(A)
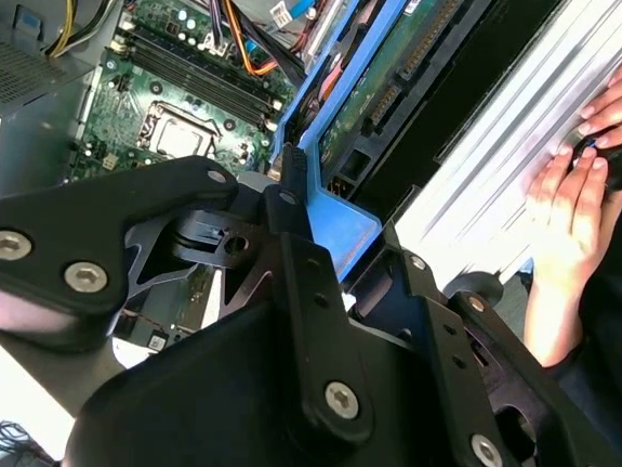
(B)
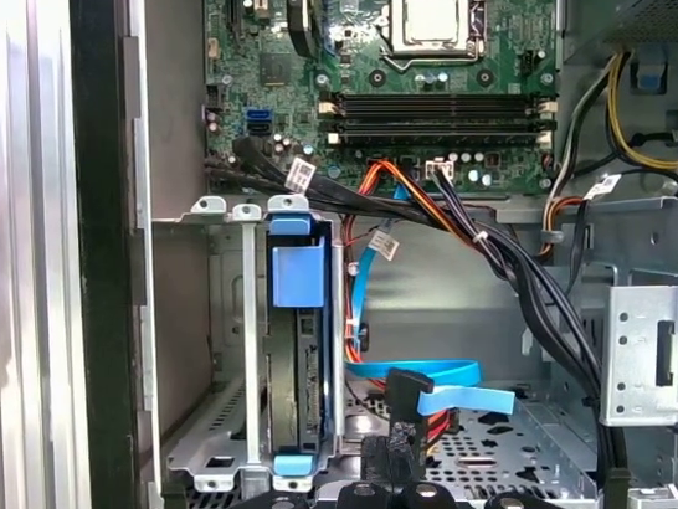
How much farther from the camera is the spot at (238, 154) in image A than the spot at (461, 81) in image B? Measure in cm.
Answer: 8.9
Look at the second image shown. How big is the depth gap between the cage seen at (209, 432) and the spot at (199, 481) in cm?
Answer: 4.2
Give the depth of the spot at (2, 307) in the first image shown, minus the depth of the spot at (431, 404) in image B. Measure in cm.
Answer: -10.3
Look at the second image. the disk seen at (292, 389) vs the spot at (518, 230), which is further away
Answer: spot at (518, 230)
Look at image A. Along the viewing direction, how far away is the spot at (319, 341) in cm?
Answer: 7.2
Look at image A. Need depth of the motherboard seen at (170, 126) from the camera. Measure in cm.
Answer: 40.6
